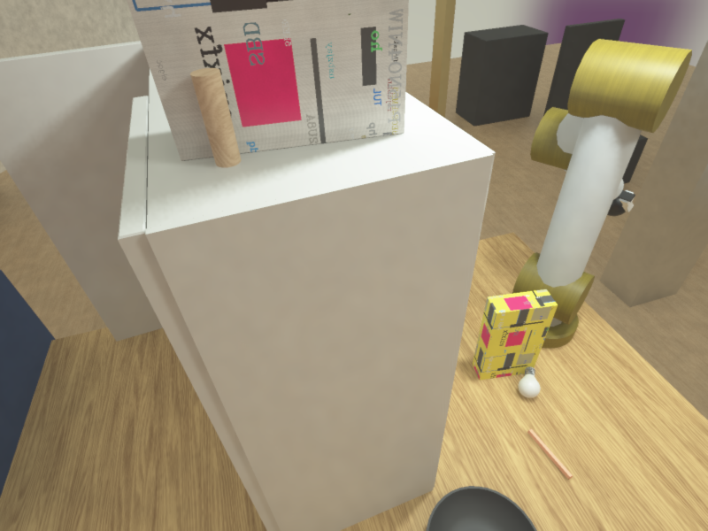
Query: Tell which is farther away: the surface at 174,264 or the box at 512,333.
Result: It would be the box at 512,333.
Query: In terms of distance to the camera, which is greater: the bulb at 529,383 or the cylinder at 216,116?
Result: The bulb sits farther back.
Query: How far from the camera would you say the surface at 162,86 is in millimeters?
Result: 254mm, roughly.
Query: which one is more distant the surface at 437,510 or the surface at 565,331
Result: I'd go with the surface at 565,331.
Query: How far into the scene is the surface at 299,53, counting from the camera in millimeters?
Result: The camera is 257mm from the surface at 299,53.
